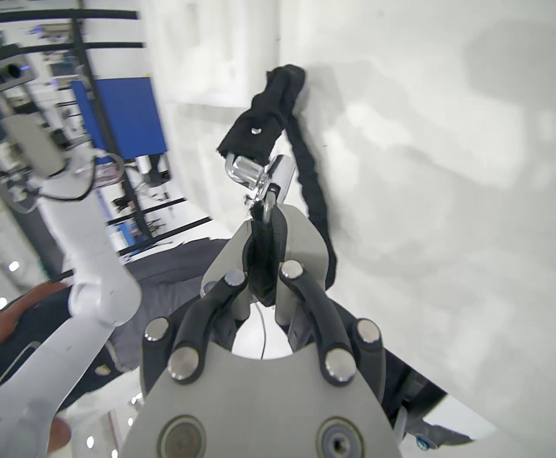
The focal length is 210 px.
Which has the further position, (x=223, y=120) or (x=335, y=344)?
(x=223, y=120)

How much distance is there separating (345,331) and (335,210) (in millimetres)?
196

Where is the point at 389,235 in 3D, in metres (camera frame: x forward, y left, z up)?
(0.207, -0.120, -0.016)

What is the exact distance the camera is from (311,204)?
0.254 m

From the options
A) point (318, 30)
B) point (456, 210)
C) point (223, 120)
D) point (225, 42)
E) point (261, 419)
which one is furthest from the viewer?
point (223, 120)

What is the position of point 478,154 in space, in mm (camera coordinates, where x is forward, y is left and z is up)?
(134, -145, 45)

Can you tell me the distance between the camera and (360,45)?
16.5 centimetres

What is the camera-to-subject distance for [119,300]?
435mm

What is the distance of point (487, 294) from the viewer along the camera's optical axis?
0.156 meters

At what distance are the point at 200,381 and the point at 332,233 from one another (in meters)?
0.233

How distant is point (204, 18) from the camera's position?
0.249 m

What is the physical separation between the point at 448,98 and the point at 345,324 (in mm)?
169

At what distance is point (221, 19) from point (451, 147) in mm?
272

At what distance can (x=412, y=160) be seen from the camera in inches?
6.61

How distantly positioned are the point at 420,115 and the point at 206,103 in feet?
0.929

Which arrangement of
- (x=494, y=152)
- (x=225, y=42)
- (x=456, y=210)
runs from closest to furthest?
(x=494, y=152) → (x=456, y=210) → (x=225, y=42)

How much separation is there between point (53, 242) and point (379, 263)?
1.066 m

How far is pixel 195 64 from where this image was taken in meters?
0.302

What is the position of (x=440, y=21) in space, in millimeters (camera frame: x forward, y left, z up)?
(122, -113, 132)

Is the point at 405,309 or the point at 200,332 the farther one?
the point at 405,309

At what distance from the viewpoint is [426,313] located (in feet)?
0.667

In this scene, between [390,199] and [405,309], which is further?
[405,309]

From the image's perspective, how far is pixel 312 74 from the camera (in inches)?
8.20
